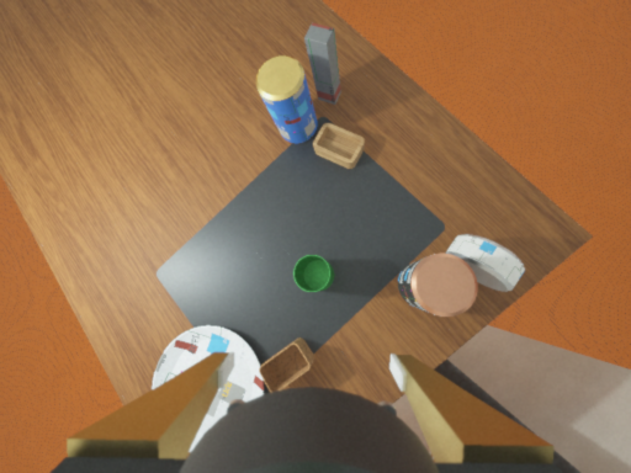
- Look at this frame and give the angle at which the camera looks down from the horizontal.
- 77°.
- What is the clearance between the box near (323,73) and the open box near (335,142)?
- 48 millimetres.
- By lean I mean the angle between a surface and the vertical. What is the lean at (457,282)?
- 90°.
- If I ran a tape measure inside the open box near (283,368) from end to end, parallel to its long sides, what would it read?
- 62 millimetres.
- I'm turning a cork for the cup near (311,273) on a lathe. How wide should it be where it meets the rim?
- 47 millimetres.
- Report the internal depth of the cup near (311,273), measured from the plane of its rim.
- 61 millimetres.
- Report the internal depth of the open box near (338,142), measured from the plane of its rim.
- 17 millimetres.
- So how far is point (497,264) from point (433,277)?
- 89 millimetres.
